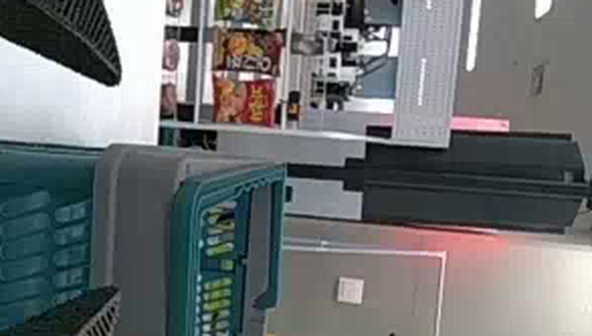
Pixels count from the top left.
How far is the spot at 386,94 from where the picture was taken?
Approximately 507.4 centimetres.
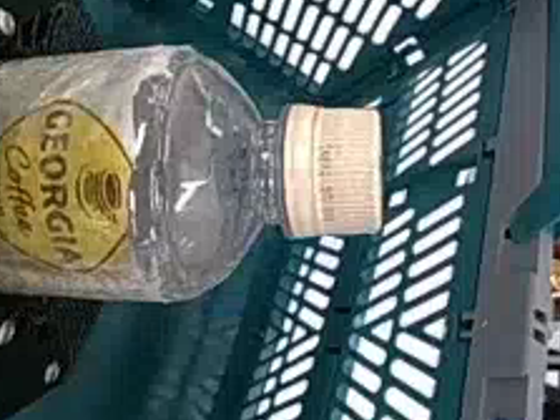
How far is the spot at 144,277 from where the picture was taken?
Approximately 13.5 centimetres.
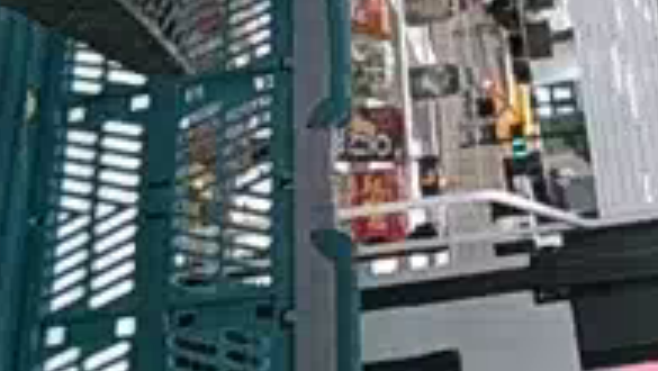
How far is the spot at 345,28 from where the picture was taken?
Approximately 56.2 centimetres.
